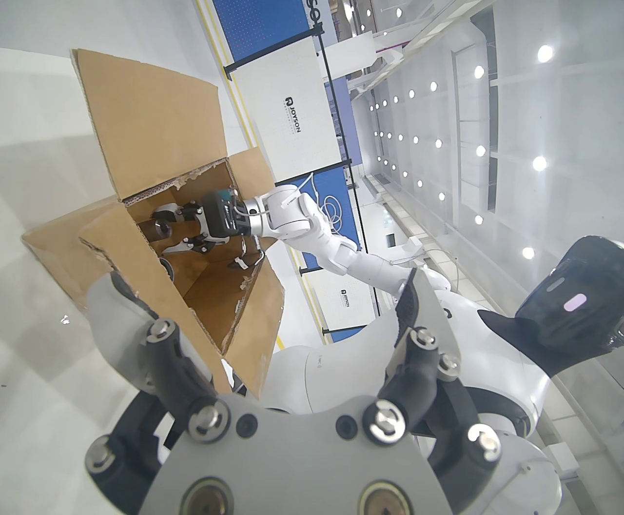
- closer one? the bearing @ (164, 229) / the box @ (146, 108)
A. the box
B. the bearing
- A. the box
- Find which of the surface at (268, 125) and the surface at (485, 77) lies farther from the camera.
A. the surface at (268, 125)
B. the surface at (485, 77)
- B. the surface at (485, 77)
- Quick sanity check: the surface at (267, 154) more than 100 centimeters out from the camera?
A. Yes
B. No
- A. Yes
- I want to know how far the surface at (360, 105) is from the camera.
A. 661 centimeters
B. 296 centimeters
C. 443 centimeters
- A. 661 centimeters
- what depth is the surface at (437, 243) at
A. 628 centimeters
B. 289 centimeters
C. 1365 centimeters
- A. 628 centimeters
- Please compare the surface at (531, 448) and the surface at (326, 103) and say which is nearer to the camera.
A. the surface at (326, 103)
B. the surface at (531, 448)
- B. the surface at (531, 448)
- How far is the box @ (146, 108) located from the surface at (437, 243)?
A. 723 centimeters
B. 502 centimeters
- A. 723 centimeters
